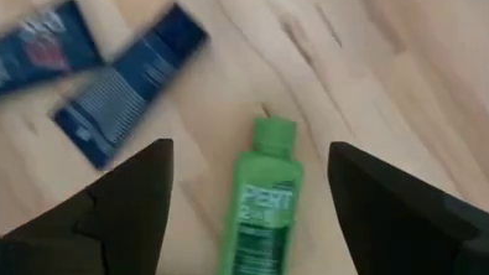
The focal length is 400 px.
Up or down in the image to point at the green bottle seen at [253, 234]?
=> Down
Please report the distance between the lens and the green bottle seen at [253, 234]. Use cm. Roughly is fine.
=> 20 centimeters
